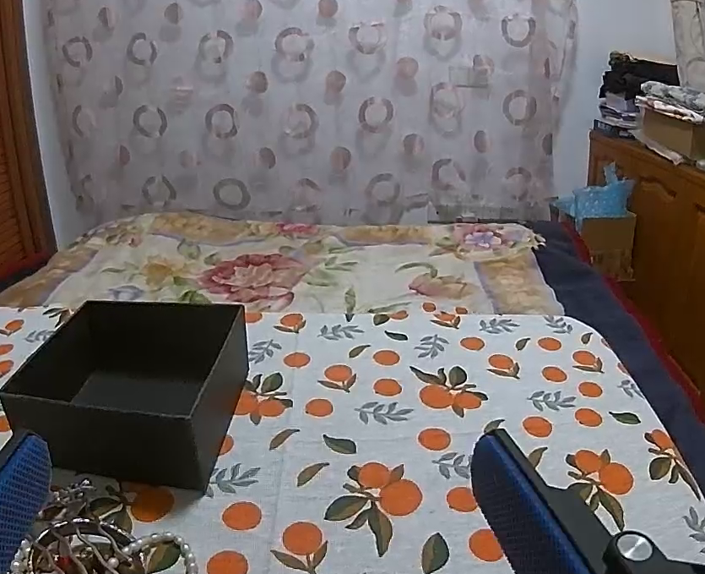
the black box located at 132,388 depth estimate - 0.36 m
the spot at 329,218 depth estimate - 2.26 m
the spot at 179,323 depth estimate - 0.36 m
